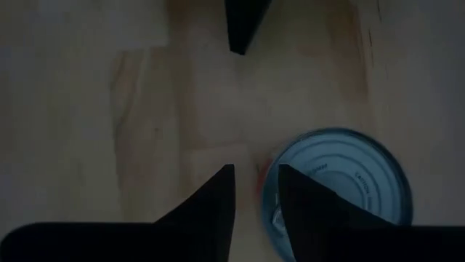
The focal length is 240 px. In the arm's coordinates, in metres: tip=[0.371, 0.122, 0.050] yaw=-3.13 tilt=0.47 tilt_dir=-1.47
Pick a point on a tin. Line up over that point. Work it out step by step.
Tin: at (349, 181)
Going straight down, the gripper lands at: (252, 167)
Offset right in the image ≈ 0.056 m
Offset up in the image ≈ -0.007 m
Image right, in the arm's axes = (cos(yaw), sin(yaw)) = (cos(-3.13), sin(-3.13)) = (-1.000, -0.012)
Image up, in the arm's axes = (-sin(yaw), cos(yaw)) = (0.012, -1.000)
Move = offset right × image right + offset up × image up = 0.056 × (-1.000, -0.012) + (-0.007) × (0.012, -1.000) = (-0.056, 0.006) m
New position = tip + move = (0.371, 0.122) + (-0.056, 0.006) = (0.315, 0.128) m
Length of the move = √((-0.056)² + 0.006²) = 0.056 m
Lined up already (within 0.02 m)? 0.056 ≥ 0.02, so no
